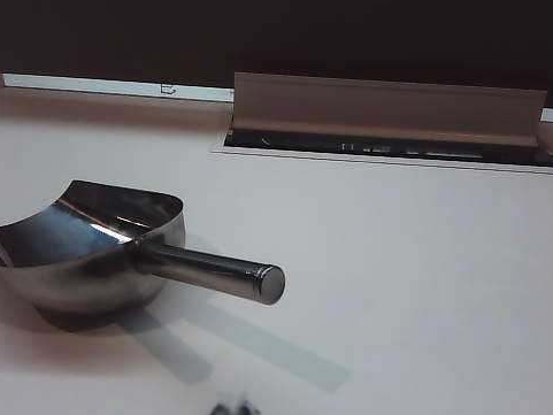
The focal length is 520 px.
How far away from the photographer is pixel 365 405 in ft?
0.925

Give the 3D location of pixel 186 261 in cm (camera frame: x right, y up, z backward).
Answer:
(-4.7, -2.9, -27.6)

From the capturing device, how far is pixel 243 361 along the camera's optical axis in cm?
30.4

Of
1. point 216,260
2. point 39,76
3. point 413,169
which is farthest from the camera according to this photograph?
point 39,76

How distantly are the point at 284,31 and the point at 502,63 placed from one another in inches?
10.20

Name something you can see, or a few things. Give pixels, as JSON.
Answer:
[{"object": "shiny steel scoop", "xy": [93, 252]}]

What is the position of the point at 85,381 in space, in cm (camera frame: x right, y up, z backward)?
(-10.4, -9.5, -28.6)

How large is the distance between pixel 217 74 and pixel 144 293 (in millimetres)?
395

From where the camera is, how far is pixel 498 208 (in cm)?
48.3

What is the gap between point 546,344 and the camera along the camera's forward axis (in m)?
0.330

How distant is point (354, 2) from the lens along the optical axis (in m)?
0.593

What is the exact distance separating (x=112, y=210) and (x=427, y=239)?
0.253 meters

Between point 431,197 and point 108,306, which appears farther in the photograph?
point 431,197

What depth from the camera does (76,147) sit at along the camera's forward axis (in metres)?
0.545

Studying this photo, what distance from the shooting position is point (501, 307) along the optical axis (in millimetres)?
360

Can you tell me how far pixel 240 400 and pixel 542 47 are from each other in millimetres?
542

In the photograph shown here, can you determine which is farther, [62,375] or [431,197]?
[431,197]

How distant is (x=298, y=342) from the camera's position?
32.0 centimetres
